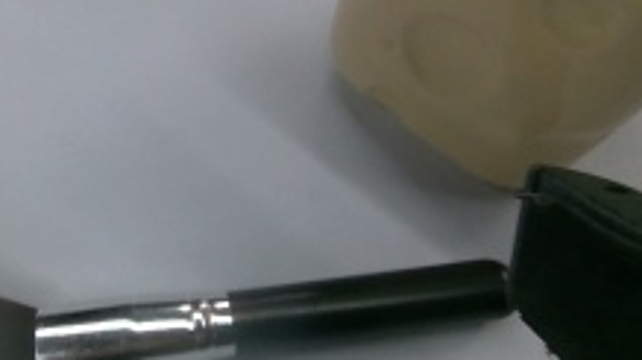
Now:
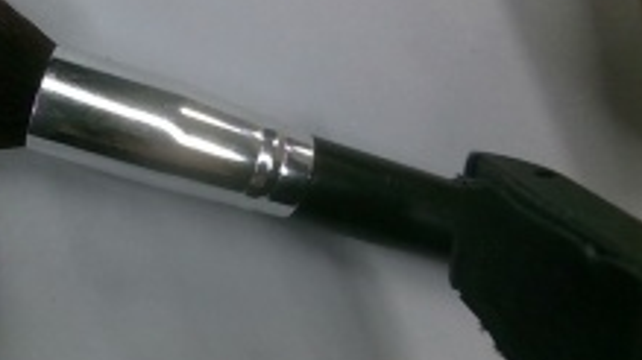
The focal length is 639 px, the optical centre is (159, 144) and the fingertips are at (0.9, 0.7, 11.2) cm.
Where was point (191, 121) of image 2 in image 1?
[140, 315]
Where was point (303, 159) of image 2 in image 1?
[224, 310]
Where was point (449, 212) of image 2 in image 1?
[358, 295]
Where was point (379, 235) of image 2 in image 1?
[309, 339]
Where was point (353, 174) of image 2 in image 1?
[264, 303]
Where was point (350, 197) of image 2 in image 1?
[269, 320]
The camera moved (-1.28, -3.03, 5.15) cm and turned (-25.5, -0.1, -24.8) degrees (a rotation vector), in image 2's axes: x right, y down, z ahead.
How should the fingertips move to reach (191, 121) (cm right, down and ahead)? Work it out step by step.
Match in image 1: (140, 315)
Lens distortion: small
Corrected for the turn = (140, 315) rotated by (25.5, 0.1, 24.8) degrees = (133, 11)
Parallax in y = 11 − 121 = -110 px
Pixels from centre = 11 − 144 = -133 px
Depth = (focal length × move down − pixels from centre × move ahead) ÷ parallax = (639 × (-3.03) − (-133) × 5.15) ÷ (-110) = (-1936.17 − (-684.95)) ÷ (-110) = -1251.22 ÷ (-110) = 11.4 cm
Right of the camera = (x − centre x) × depth ÷ focal length = (191 − 159) × 11.4 ÷ 639 = 0.6 cm
Down from the camera = (y − centre y) × depth ÷ focal length = (121 − 144) × 11.4 ÷ 639 = -0.4 cm
Offset = (right, down, depth) − fingertips = (0.6, -0.4, 11.4) − (0.9, 0.7, 11.2) = (-0.3, -1.1, 0.2) cm
Between the fingers? maybe
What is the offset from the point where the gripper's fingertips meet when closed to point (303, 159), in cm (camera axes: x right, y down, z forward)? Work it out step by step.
Match in image 1: (224, 310)
Lens distortion: small
Corrected for the turn = (224, 310) rotated by (25.5, 0.1, 24.8) degrees = (210, 41)
Parallax in y = 41 − 159 = -118 px
Pixels from centre = 41 − 144 = -103 px
Depth = (focal length × move down − pixels from centre × move ahead) ÷ parallax = (639 × (-3.03) − (-103) × 5.15) ÷ (-118) = (-1936.17 − (-530.45)) ÷ (-118) = -1405.72 ÷ (-118) = 11.9 cm
Right of the camera = (x − centre x) × depth ÷ focal length = (303 − 159) × 11.9 ÷ 639 = 2.7 cm
Down from the camera = (y − centre y) × depth ÷ focal length = (159 − 144) × 11.9 ÷ 639 = 0.3 cm
Offset = (right, down, depth) − fingertips = (2.7, 0.3, 11.9) − (0.9, 0.7, 11.2) = (1.8, -0.4, 0.7) cm
Between the fingers? maybe
